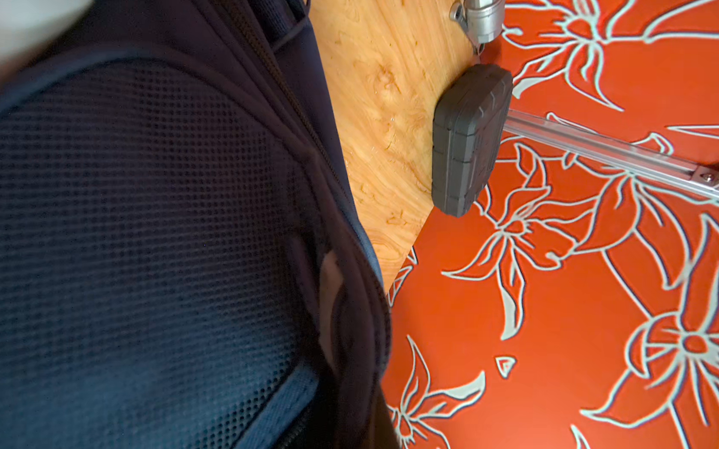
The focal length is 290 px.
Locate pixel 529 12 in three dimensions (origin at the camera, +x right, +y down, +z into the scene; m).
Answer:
(0.227, -0.267, 0.383)

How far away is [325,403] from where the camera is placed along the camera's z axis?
0.074 meters

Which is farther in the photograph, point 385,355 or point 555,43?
point 555,43

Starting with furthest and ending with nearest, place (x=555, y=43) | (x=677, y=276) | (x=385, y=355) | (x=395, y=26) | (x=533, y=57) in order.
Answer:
1. (x=677, y=276)
2. (x=533, y=57)
3. (x=555, y=43)
4. (x=395, y=26)
5. (x=385, y=355)

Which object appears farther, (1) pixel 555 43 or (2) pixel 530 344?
(2) pixel 530 344

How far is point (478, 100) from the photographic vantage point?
40.1 cm

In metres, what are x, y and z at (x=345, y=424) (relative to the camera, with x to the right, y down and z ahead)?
(-0.003, 0.043, 0.069)

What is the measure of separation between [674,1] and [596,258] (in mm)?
404

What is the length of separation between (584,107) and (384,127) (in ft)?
1.304

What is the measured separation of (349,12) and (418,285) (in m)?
0.586

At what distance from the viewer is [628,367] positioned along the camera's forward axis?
0.530m

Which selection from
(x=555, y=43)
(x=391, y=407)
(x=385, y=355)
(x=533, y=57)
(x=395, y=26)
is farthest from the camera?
(x=391, y=407)

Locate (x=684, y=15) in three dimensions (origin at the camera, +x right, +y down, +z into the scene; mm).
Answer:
(334, -202, 300)

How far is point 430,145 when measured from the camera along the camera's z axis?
480 millimetres

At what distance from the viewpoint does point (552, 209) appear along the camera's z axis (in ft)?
1.992

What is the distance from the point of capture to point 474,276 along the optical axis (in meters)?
0.658

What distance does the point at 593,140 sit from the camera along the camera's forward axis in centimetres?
57.0

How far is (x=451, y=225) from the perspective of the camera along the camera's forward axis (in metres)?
0.695

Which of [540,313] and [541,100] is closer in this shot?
[541,100]

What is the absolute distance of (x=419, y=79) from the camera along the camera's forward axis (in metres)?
0.364

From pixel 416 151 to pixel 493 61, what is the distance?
0.706ft

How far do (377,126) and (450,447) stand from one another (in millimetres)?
643

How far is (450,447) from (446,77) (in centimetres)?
67.4
